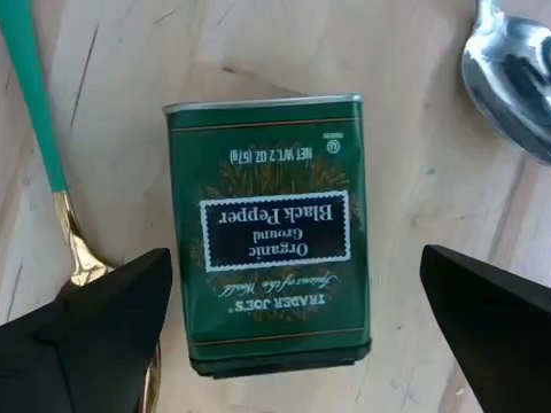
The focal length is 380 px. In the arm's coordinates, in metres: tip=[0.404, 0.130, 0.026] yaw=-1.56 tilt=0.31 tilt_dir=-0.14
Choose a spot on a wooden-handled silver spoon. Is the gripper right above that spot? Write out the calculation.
Wooden-handled silver spoon: pixel (536, 79)
Spot straight below the gripper: (305, 266)
Gap right in the image: about 0.082 m
Gap up in the image: about 0.060 m
Image right, in the arm's axes = (cos(yaw), sin(yaw)) = (cos(-1.56), sin(-1.56)) = (0.011, -1.000)
Image up, in the arm's axes = (-sin(yaw), cos(yaw)) = (1.000, 0.011)
Move = gap right * image right + gap up * image up = 0.082 * (0.011, -1.000) + 0.060 * (1.000, 0.011) = (0.061, -0.081) m
Target = tip + move = (0.404, 0.130) + (0.061, -0.081) = (0.465, 0.049) m
Distance to move = sqrt(0.061^2 + (-0.081)^2) = 0.101 m
Lined up (within 0.02 m)? 0.101 >= 0.02, so no
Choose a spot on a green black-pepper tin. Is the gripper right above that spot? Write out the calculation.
Green black-pepper tin: pixel (270, 234)
Spot straight below the gripper: (305, 266)
Gap right in the image: about -0.010 m
Gap up in the image: about 0.010 m
Image right, in the arm's axes = (cos(yaw), sin(yaw)) = (cos(-1.56), sin(-1.56)) = (0.011, -1.000)
Image up, in the arm's axes = (-sin(yaw), cos(yaw)) = (1.000, 0.011)
Move = gap right * image right + gap up * image up = -0.010 * (0.011, -1.000) + 0.010 * (1.000, 0.011) = (0.010, 0.010) m
Target = tip + move = (0.404, 0.130) + (0.010, 0.010) = (0.414, 0.140) m
Distance to move = sqrt(0.010^2 + 0.010^2) = 0.014 m
Lined up (within 0.02 m)? 0.014 < 0.02, so yes
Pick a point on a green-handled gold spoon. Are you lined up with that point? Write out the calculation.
Green-handled gold spoon: pixel (31, 103)
Spot straight below the gripper: (305, 266)
Gap right in the image: about -0.090 m
Gap up in the image: about 0.052 m
Image right, in the arm's axes = (cos(yaw), sin(yaw)) = (cos(-1.56), sin(-1.56)) = (0.011, -1.000)
Image up, in the arm's axes = (-sin(yaw), cos(yaw)) = (1.000, 0.011)
Move = gap right * image right + gap up * image up = -0.090 * (0.011, -1.000) + 0.052 * (1.000, 0.011) = (0.051, 0.091) m
Target = tip + move = (0.404, 0.130) + (0.051, 0.091) = (0.455, 0.221) m
Distance to move = sqrt(0.051^2 + 0.091^2) = 0.104 m
Lined up (within 0.02 m)? 0.104 >= 0.02, so no
